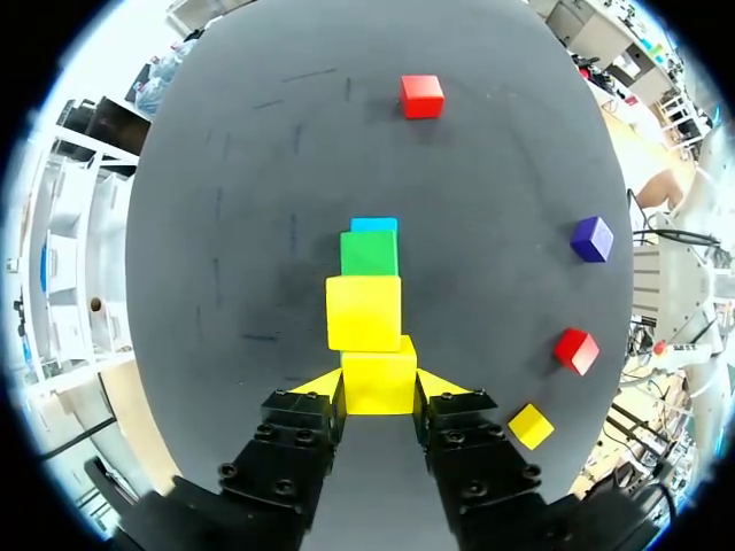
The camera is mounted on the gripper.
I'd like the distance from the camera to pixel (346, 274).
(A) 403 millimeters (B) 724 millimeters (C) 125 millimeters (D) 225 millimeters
C
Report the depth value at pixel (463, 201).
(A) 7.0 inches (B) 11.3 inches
A
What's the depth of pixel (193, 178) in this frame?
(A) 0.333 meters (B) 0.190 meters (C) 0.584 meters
B
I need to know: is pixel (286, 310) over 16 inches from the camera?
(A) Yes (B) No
B
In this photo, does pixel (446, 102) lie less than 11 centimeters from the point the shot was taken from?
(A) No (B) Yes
A
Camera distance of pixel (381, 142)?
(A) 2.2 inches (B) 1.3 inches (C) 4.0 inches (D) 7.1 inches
D
